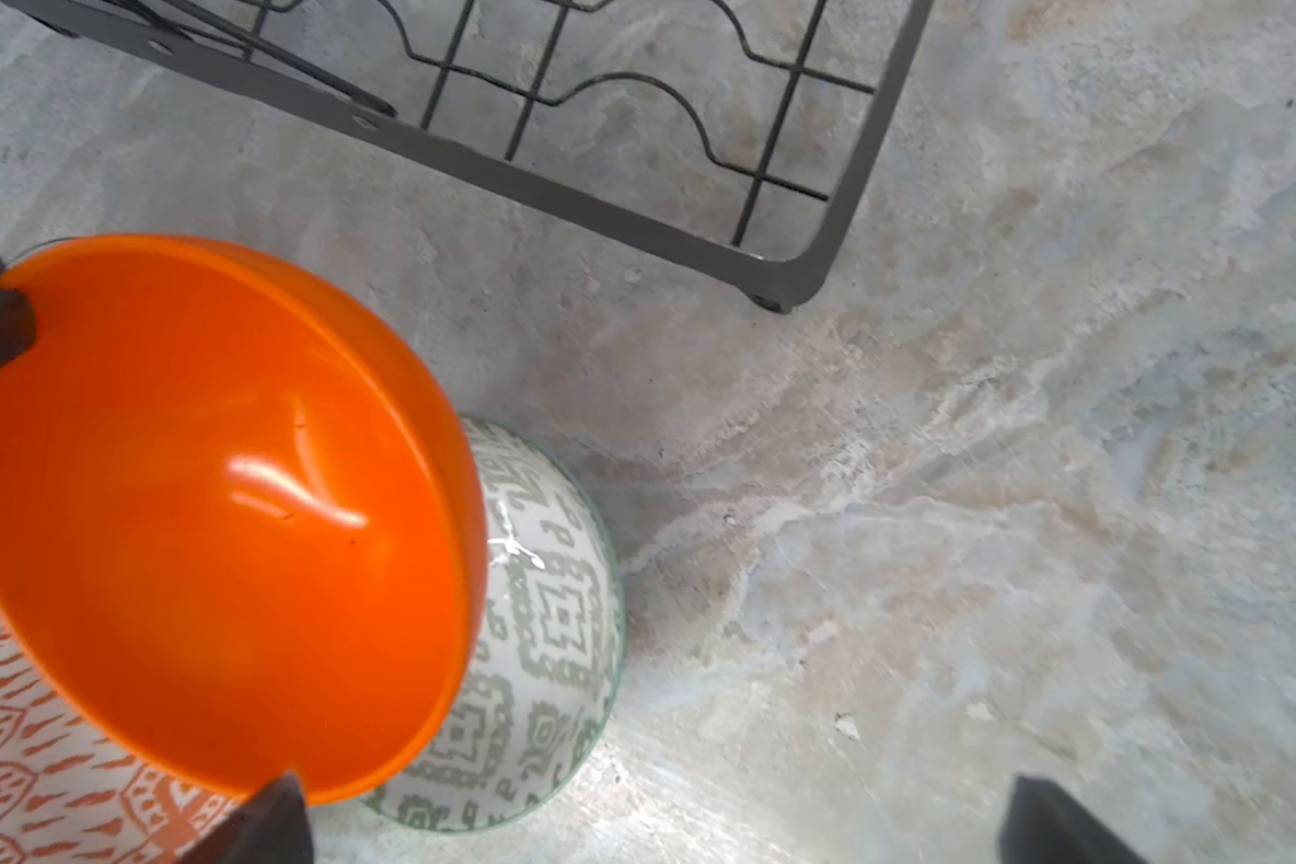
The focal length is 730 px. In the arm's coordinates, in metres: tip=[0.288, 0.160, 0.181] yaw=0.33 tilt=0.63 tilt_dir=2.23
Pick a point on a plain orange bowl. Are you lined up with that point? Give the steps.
Plain orange bowl: pixel (215, 488)
Going straight down, the gripper lands at: (764, 617)
Gap right in the image: about -0.114 m
Gap up in the image: about 0.041 m
Image right, in the arm's axes = (cos(yaw), sin(yaw)) = (cos(0.33), sin(0.33)) = (0.946, 0.324)
Image up, in the arm's axes = (-sin(yaw), cos(yaw)) = (-0.324, 0.946)
Move = gap right * image right + gap up * image up = -0.114 * (0.946, 0.324) + 0.041 * (-0.324, 0.946) = (-0.121, 0.002) m
Goal = tip + move = (0.288, 0.160) + (-0.121, 0.002) = (0.167, 0.162) m
Length of the move = sqrt((-0.121)^2 + 0.002^2) = 0.121 m
Lined up (within 0.02 m)? 0.121 >= 0.02, so no
